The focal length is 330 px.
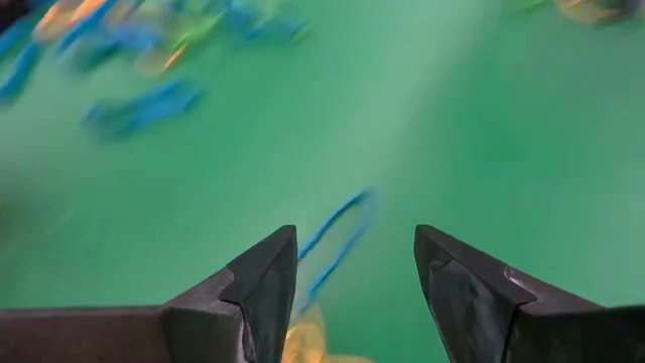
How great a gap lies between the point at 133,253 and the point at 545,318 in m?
0.207

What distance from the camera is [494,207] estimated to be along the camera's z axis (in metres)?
0.205

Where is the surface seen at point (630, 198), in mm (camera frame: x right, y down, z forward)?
(196, 9, 208)

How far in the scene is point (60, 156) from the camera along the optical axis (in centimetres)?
22.1

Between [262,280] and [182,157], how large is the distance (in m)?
0.178

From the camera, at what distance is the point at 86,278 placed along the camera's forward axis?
0.613 feet

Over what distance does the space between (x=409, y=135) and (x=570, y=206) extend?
0.111 metres

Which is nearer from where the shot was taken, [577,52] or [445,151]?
[445,151]

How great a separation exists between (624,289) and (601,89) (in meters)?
0.151

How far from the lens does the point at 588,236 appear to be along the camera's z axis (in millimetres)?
197

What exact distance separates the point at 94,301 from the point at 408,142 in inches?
8.45

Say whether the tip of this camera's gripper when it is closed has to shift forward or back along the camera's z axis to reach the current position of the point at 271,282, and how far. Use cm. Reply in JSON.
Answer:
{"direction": "back", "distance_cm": 3.6}

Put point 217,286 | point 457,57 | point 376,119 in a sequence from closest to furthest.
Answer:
point 217,286, point 376,119, point 457,57

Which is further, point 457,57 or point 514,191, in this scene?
point 457,57

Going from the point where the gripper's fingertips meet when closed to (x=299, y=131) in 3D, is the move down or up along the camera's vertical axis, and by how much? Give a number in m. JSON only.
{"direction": "up", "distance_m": 0.056}

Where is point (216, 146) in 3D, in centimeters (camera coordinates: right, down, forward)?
(-7.5, -2.6, 22.4)

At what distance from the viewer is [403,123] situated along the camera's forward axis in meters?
0.232

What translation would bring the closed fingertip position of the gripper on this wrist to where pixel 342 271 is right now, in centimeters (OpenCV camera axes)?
(-0.1, 3.1, 7.9)

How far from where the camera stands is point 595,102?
240 millimetres

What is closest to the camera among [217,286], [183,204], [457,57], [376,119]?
[217,286]

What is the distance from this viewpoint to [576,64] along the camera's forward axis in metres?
0.256

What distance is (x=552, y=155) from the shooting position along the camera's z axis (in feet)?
0.725

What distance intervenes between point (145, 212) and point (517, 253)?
22.9cm

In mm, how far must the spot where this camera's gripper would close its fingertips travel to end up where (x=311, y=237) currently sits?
91

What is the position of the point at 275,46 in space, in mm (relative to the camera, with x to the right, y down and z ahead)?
(-40, -111, 263)

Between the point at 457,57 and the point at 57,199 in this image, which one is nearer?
the point at 57,199

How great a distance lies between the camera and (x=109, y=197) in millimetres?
209
